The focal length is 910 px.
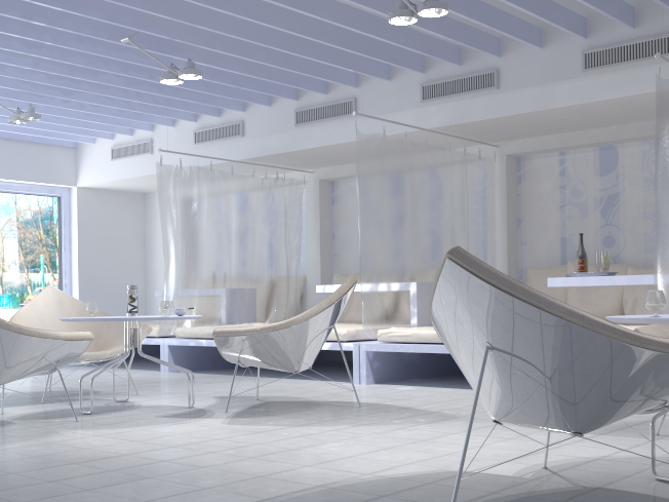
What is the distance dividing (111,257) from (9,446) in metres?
7.26

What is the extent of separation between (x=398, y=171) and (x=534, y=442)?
359 centimetres

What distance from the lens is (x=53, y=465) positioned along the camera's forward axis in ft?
11.1

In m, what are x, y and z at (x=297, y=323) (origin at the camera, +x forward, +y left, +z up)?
(4.88, 0.20, -0.39)

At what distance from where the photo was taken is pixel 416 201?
7.18 m

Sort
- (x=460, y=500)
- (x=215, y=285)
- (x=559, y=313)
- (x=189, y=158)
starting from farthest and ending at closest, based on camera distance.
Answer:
1. (x=189, y=158)
2. (x=215, y=285)
3. (x=460, y=500)
4. (x=559, y=313)

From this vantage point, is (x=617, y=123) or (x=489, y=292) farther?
(x=617, y=123)

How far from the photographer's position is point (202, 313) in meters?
8.35

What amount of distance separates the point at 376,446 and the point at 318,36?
3.63 m

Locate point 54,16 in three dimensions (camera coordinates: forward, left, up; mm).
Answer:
(6093, 1855, 1548)

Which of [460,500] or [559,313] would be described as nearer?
[559,313]

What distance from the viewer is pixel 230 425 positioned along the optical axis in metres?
4.45

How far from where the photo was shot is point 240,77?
7876 mm

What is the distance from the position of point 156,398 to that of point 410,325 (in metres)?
2.20

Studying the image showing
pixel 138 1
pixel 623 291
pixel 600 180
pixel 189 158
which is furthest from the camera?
pixel 189 158

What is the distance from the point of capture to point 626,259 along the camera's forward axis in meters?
7.61

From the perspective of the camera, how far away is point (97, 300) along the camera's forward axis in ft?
35.5

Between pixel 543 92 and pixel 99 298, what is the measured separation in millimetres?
6160

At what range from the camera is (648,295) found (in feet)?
10.2

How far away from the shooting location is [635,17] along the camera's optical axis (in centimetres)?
641

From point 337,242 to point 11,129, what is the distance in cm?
365

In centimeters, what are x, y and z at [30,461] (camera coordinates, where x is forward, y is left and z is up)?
(349, 119, -82)

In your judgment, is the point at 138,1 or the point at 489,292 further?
the point at 138,1
